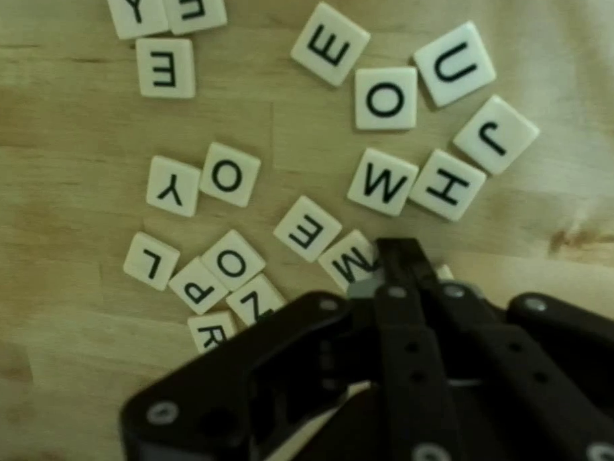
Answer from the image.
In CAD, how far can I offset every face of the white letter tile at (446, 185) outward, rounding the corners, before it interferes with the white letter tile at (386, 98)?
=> 1.1 centimeters
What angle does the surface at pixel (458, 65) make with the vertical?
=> 90°
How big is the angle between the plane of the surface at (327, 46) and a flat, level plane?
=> 1°
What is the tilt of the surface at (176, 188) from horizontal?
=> 1°
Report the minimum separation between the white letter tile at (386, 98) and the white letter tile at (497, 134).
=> 1.4 centimeters
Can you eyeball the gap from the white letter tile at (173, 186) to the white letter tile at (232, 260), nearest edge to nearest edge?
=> 1.3 centimeters
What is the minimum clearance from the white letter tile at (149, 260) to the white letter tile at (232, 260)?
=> 1.0 centimeters
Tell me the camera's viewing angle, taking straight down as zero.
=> 25°
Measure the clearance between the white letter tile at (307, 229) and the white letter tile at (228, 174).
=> 1.4 centimeters
